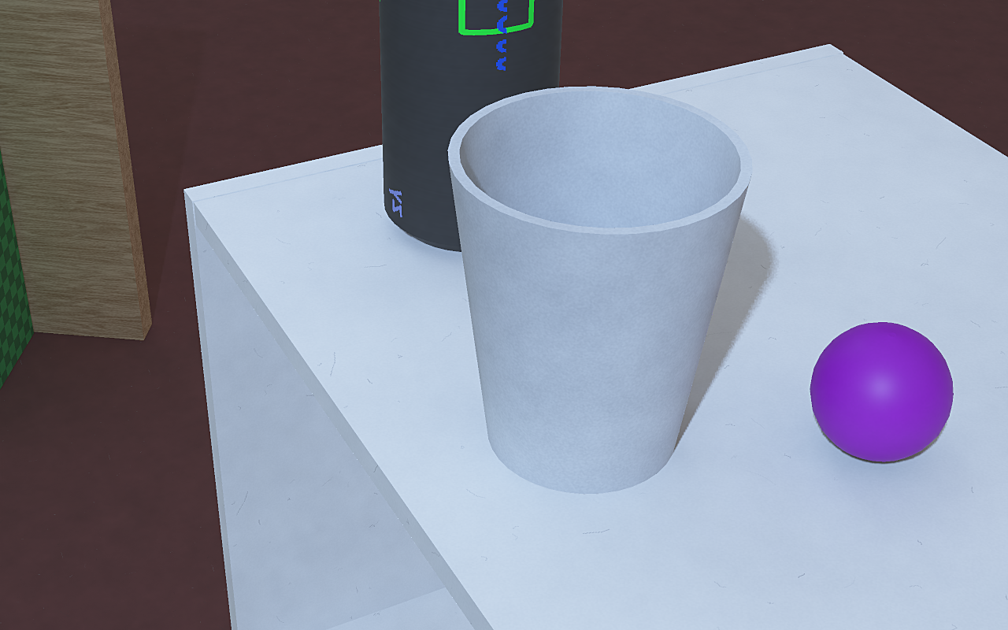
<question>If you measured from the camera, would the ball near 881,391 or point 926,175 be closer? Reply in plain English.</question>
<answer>The closer one is the ball near 881,391.</answer>
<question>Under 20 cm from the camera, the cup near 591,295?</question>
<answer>nope</answer>
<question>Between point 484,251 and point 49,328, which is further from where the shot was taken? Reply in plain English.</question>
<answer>Point 49,328 is deeper.</answer>
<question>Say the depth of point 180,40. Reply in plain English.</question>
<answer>The camera is 393.5 cm from point 180,40.</answer>
